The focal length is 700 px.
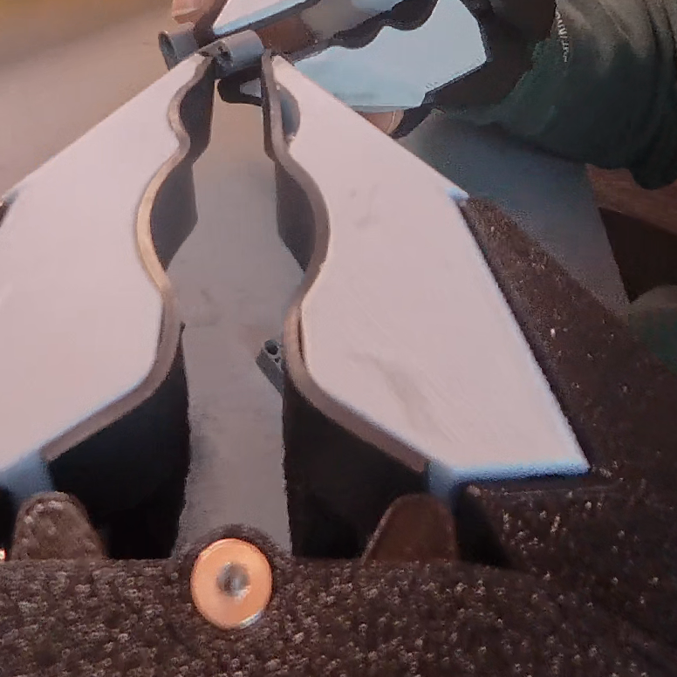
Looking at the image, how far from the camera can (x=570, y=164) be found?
1.457 feet

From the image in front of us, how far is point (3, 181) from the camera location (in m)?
0.244

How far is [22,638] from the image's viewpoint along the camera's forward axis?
0.179ft

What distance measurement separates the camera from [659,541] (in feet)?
0.228

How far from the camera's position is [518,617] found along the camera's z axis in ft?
0.197

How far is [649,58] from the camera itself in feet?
1.288

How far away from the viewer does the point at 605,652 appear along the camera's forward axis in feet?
0.195

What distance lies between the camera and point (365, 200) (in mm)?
96
